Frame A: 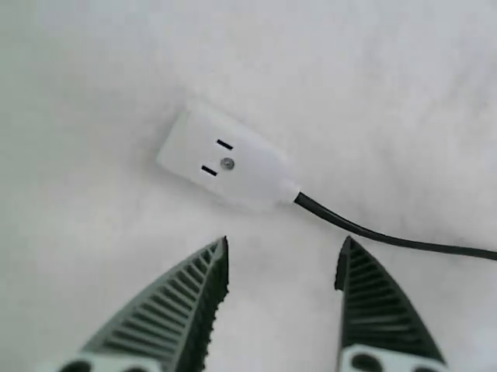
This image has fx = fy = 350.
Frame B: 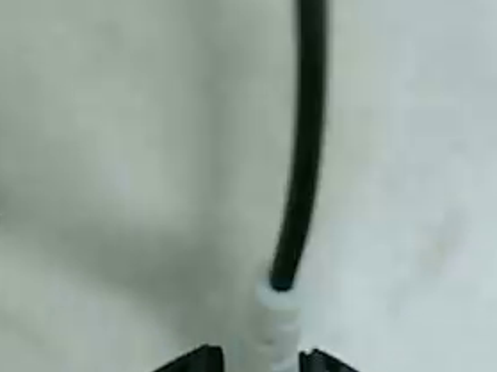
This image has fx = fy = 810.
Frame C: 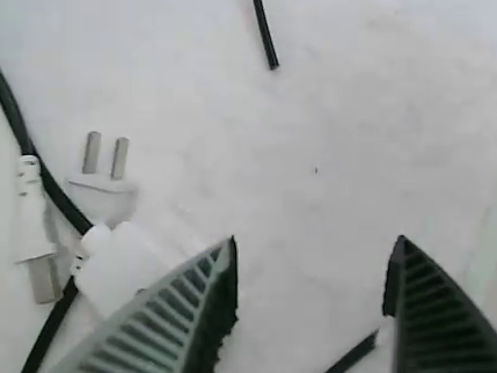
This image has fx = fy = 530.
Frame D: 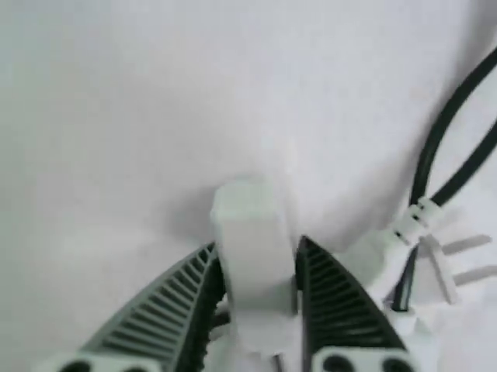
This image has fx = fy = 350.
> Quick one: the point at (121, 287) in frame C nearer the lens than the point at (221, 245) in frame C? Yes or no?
No
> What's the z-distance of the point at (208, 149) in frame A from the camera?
12.2 centimetres
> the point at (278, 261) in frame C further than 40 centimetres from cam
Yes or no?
No
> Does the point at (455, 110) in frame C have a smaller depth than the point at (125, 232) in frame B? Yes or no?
No
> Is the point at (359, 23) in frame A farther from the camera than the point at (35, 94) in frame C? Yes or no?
No
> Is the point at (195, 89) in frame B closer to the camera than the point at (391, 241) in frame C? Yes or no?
Yes
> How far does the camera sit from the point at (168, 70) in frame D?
10.1 centimetres
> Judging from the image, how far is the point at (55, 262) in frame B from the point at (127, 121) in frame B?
2.9 centimetres
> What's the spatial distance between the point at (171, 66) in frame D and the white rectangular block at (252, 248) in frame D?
5.8 centimetres
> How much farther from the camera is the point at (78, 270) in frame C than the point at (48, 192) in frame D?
6.2 centimetres
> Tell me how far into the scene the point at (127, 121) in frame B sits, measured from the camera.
10.8 centimetres
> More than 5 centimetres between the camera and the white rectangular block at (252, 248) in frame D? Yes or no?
Yes
